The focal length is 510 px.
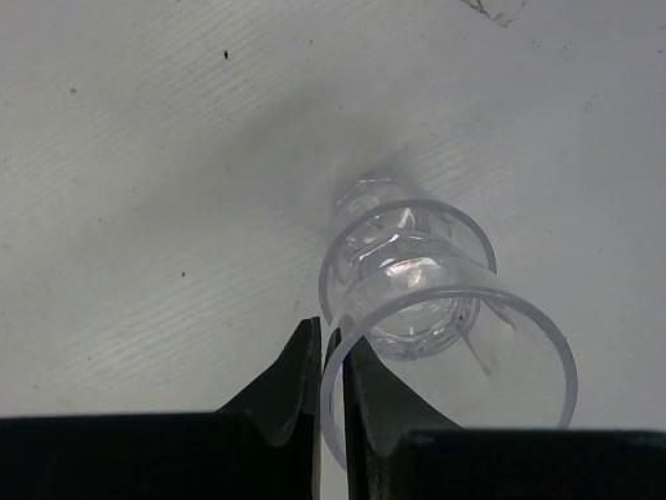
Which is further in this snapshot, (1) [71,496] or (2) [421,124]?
(2) [421,124]

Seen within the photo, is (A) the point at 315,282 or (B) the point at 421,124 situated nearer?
(B) the point at 421,124

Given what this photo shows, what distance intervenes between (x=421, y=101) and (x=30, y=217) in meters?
0.183

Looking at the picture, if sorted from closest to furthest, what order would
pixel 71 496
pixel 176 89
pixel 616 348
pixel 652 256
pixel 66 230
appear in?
pixel 71 496 < pixel 176 89 < pixel 66 230 < pixel 652 256 < pixel 616 348

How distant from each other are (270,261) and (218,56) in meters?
0.094

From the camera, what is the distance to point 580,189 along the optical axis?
0.242 metres

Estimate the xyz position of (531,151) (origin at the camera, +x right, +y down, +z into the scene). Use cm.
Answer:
(9.2, -4.5, 23.4)

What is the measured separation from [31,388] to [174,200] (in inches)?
5.23

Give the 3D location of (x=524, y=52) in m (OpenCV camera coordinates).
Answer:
(0.082, -0.085, 0.216)

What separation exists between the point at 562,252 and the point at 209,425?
9.98 inches

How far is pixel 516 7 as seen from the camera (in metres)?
0.209

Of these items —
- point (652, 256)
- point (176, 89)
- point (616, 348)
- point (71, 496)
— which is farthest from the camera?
point (616, 348)

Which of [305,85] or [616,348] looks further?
[616,348]

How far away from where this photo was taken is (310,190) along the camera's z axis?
0.234 m

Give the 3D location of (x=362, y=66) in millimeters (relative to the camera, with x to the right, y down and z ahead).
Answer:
(12, -77, 214)

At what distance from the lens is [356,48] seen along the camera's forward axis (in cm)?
21.1

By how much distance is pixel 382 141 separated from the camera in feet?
0.744

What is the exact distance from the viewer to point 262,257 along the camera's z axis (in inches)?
9.63

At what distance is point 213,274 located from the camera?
0.246 meters

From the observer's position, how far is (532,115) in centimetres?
22.7

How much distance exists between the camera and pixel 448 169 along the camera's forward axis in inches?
9.22

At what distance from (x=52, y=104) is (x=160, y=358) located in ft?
0.429
